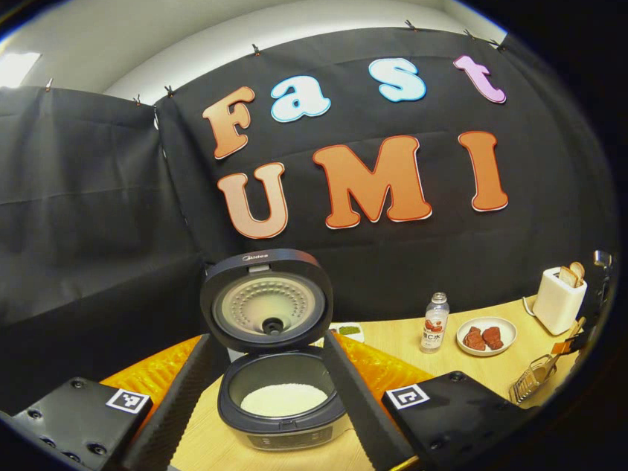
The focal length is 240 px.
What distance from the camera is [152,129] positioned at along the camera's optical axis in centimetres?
92.8

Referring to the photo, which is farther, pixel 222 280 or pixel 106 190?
pixel 106 190

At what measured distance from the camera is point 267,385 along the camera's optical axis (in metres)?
0.42

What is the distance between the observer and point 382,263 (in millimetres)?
793

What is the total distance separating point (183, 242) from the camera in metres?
0.98

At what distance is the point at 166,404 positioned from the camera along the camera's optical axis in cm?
5.5

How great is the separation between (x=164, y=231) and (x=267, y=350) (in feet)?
2.56

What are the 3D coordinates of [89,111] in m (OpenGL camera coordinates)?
(-0.916, 0.644, -0.538)

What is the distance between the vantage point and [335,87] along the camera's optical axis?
70.1cm

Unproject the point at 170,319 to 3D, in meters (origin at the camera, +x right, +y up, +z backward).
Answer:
(-0.575, -0.406, -0.800)

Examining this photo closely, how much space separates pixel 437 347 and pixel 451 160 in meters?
0.61

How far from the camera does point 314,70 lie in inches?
27.99

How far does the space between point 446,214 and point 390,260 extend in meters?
0.26

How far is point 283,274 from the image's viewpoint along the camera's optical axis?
36.1cm

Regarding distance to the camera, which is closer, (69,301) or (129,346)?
(69,301)

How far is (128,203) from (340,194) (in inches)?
32.20
